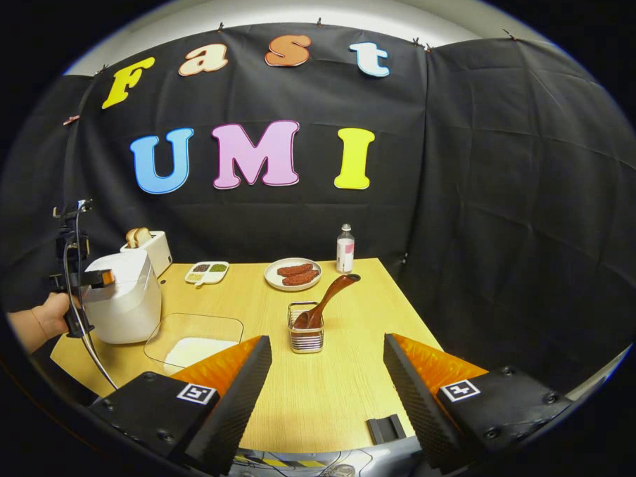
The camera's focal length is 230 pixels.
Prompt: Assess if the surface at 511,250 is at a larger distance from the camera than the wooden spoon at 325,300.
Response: yes

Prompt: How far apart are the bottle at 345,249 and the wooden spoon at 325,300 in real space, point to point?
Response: 33.7 centimeters

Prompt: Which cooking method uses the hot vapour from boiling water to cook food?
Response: Steaming

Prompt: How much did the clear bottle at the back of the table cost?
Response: The photo doesn't show the bottle's price, so I can't tell.

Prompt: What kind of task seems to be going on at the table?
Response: Preparing or handling food

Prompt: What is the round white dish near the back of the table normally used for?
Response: It is normally used for holding or serving food.

